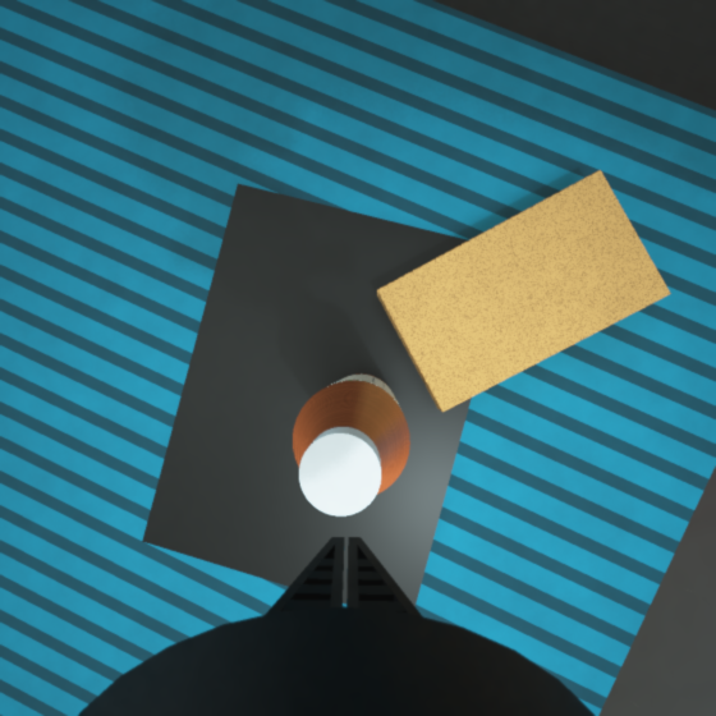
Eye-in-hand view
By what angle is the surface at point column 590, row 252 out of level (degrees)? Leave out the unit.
0
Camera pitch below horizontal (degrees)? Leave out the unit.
87
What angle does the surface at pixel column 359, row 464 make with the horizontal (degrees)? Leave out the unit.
0
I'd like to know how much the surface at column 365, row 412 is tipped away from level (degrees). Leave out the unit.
64
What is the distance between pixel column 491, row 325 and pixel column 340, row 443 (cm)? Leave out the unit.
19.6
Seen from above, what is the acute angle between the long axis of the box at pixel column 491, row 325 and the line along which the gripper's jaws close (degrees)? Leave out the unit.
29
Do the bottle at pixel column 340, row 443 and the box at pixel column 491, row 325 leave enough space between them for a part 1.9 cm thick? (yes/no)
Yes.
